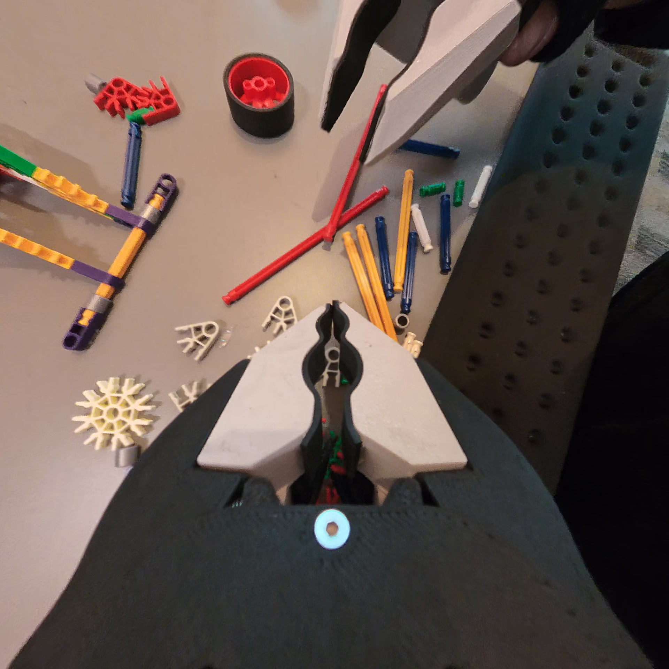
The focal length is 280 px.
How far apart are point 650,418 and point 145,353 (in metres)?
0.27

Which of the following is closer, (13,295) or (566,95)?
(13,295)

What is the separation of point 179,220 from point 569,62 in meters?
0.30

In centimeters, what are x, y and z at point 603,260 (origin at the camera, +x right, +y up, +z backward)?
(17.5, 4.8, -18.2)

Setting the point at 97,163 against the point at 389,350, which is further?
the point at 97,163

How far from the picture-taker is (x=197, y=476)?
6.1 centimetres

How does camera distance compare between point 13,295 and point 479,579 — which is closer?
point 479,579

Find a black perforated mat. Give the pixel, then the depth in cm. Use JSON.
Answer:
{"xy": [543, 289], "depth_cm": 17.4}

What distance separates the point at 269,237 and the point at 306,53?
0.15m

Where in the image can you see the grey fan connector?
(332, 362)

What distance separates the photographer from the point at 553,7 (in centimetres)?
10.0

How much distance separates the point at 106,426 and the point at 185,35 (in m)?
0.26

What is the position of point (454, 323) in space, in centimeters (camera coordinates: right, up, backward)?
(7.3, 0.6, -17.0)

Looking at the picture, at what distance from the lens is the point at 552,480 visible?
0.511 ft

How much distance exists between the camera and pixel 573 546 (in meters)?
0.05

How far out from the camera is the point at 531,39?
106mm

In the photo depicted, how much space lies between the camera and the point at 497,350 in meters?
0.17

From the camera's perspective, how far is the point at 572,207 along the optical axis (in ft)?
0.61

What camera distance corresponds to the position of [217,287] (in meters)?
0.17
